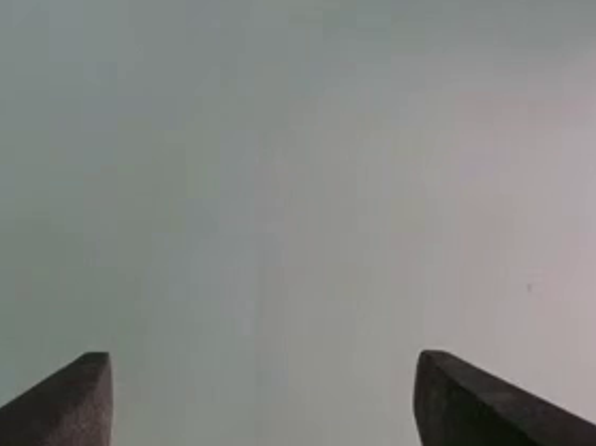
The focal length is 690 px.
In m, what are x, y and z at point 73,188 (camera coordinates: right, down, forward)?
(-0.068, -0.010, 0.206)

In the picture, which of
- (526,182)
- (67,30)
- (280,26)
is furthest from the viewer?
(526,182)

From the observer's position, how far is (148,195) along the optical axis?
21.7cm

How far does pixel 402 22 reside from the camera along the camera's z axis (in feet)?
0.93

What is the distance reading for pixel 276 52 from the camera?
0.25m

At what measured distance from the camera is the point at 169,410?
0.20 m

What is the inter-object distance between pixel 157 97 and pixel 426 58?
0.375 ft

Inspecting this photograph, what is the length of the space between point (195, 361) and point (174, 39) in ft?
0.35

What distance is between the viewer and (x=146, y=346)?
20.6 cm

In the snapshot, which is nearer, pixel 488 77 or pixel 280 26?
pixel 280 26

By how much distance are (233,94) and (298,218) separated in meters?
0.05

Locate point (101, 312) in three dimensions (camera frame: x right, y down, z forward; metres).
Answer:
(-0.059, 0.027, 0.202)

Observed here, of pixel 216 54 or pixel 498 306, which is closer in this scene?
pixel 216 54

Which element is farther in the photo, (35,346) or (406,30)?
(406,30)

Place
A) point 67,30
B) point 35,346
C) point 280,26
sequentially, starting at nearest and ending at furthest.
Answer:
point 35,346, point 67,30, point 280,26

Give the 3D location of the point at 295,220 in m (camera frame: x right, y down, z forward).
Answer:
(-0.001, 0.000, 0.241)

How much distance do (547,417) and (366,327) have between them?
0.16 meters

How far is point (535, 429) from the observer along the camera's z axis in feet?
0.26

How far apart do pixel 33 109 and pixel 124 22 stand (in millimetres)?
44

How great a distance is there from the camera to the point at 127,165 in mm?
216

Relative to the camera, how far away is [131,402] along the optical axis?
20.0 cm

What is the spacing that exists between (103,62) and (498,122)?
6.39 inches

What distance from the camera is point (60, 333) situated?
19.5 cm
